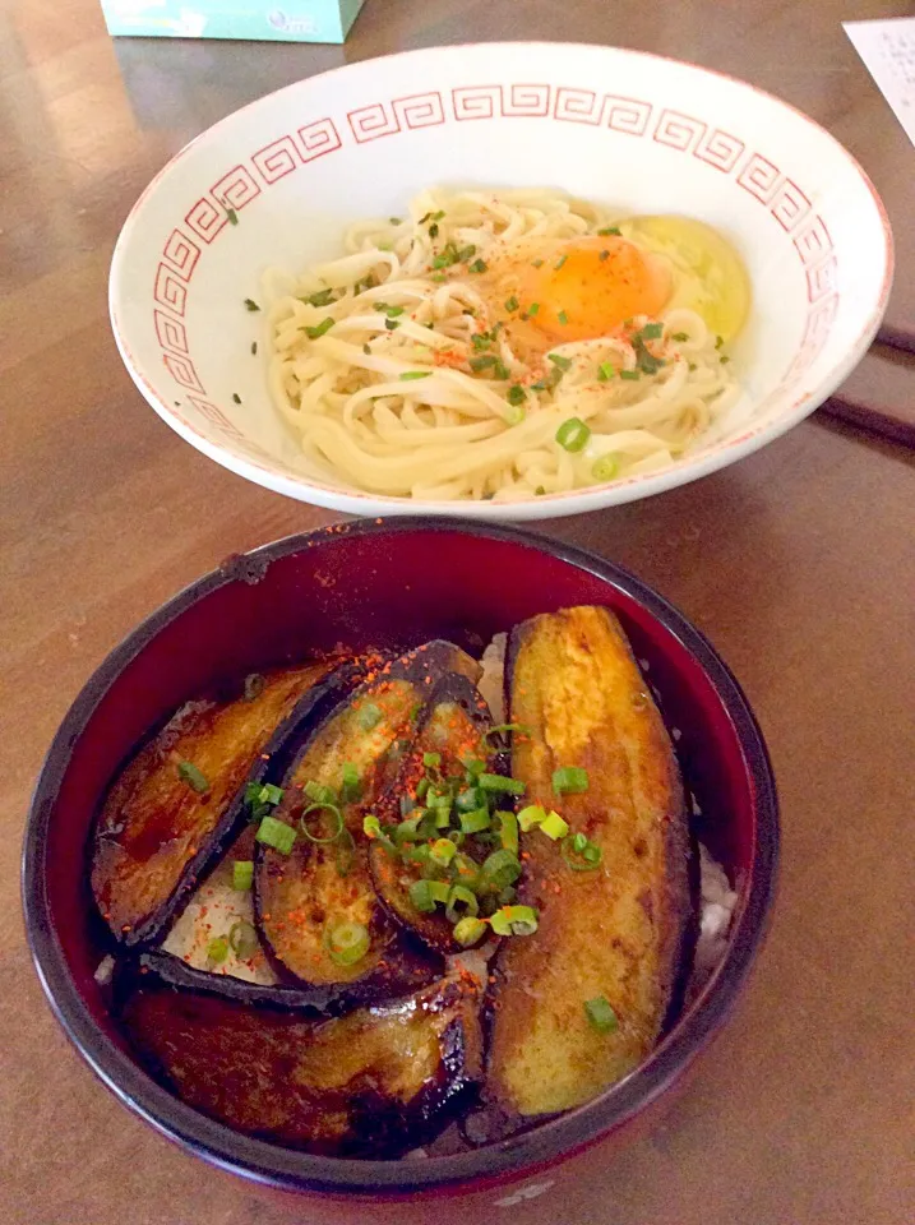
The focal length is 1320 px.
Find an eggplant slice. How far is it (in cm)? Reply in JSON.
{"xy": [602, 902], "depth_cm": 24.8}
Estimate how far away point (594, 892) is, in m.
0.249
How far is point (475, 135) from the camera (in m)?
0.398
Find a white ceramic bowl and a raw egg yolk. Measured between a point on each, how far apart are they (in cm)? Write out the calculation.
White ceramic bowl: at (505, 146), depth ≈ 40.1 cm
Raw egg yolk: at (592, 287), depth ≈ 37.5 cm
Difference in the image plane ≈ 5.5 cm
Depth difference = 40.1 - 37.5 = 2.6 cm
Distance = √(difference in the image plane² + depth difference²) = √(5.5² + 2.6²) = 6.1 cm
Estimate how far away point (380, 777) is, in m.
0.270
